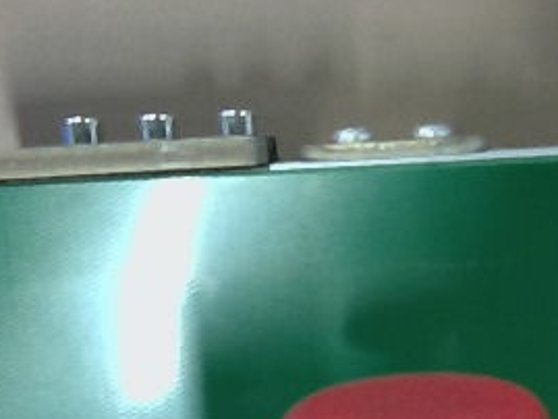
**Question:** Straight-line distance, the spot at (424,193) to the spot at (374,222)? Use cm. Answer in a sentence.
**Answer:** I'd say 1.0 centimetres.

**Question:** How much distance separates the camera from the spot at (254,28)? Use cm. Tell me briefly.
**Answer:** Somewhere near 24.0 centimetres.

**Question:** Estimate the distance from the camera to the spot at (166,75). Use cm. Tell me briefly.
**Answer:** Somewhere near 24.3 centimetres.

**Question:** how far away is the spot at (424,193) from the camera in this shot
Use cm. Tell me briefly.
**Answer:** About 17.1 centimetres from the camera.

**Question:** Can you tell how far the spot at (372,252) is from the camera? Use cm. Answer in a sentence.
**Answer:** Its depth is about 17.3 centimetres.

**Question:** What's the depth to the spot at (227,355)? Use cm. Answer in a sentence.
**Answer:** The spot at (227,355) sits about 17.8 centimetres away.

**Question:** Can you tell how far the spot at (374,222) is from the camera? Use cm. Answer in a sentence.
**Answer:** It's roughly 17.3 centimetres from the lens.

